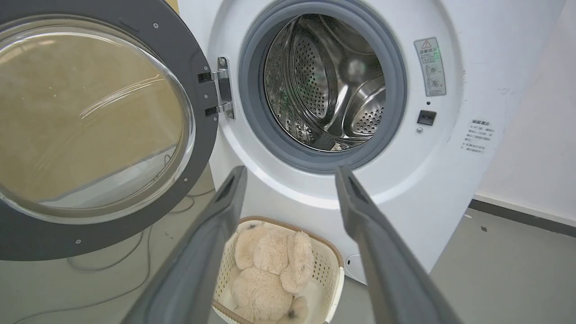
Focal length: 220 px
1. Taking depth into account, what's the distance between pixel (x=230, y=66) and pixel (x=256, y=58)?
2.6 in
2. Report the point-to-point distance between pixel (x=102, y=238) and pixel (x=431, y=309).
19.9 in
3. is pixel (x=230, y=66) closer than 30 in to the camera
Yes
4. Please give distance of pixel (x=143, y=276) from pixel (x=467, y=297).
34.6 in
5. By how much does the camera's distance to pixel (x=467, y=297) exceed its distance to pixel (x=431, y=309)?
19.5 in
